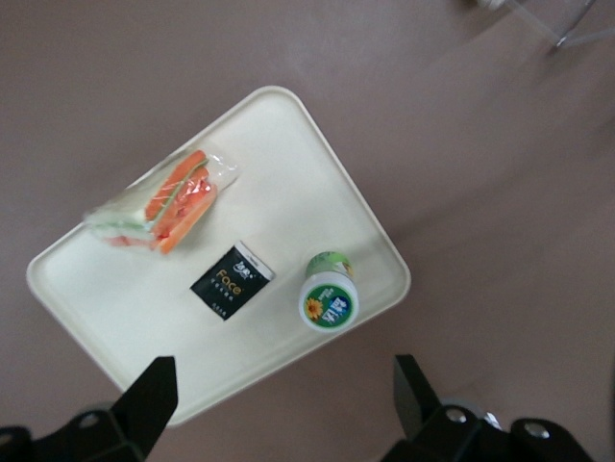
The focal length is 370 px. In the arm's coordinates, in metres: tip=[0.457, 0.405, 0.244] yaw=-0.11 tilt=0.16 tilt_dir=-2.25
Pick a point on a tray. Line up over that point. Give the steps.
Tray: pixel (287, 153)
Spot straight below the gripper: (323, 220)
Gap right in the picture ~ -0.036 m
Gap up in the picture ~ 0.070 m
Picture right, in the arm's axes = (cos(yaw), sin(yaw)) = (cos(-0.11), sin(-0.11)) = (0.994, -0.110)
Picture up, in the arm's axes = (-sin(yaw), cos(yaw)) = (0.110, 0.994)
Move = gap right * picture right + gap up * picture up = -0.036 * (0.994, -0.110) + 0.070 * (0.110, 0.994) = (-0.028, 0.074) m
Target = tip + move = (0.457, 0.405) + (-0.028, 0.074) = (0.429, 0.479) m
Distance to move = sqrt((-0.028)**2 + 0.074**2) = 0.079 m
Lined up before the move (within 0.02 m)? 0.079 >= 0.02, so no
